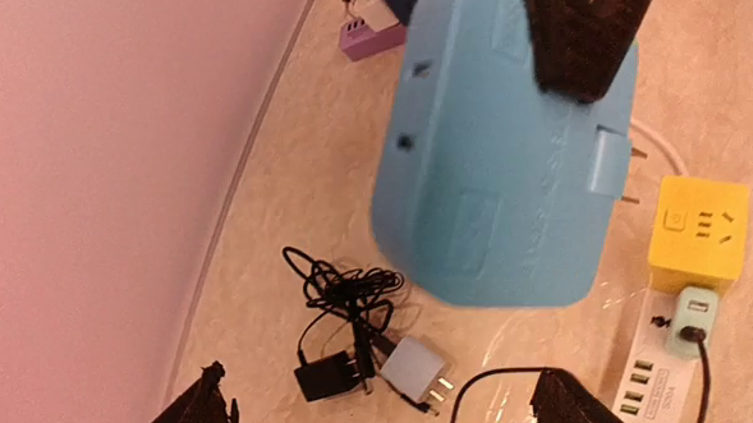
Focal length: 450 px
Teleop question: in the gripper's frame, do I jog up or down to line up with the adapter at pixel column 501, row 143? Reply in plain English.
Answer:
In the gripper frame, pointing straight at the adapter at pixel column 501, row 143 requires the gripper to move up.
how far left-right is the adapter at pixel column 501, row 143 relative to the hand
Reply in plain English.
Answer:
The left/right gap between the gripper fingers and the adapter at pixel column 501, row 143 measures 2.0 centimeters right.
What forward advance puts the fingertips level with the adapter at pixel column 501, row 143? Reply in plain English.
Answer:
The axial distance from the jaws to the adapter at pixel column 501, row 143 is 0.6 centimeters.
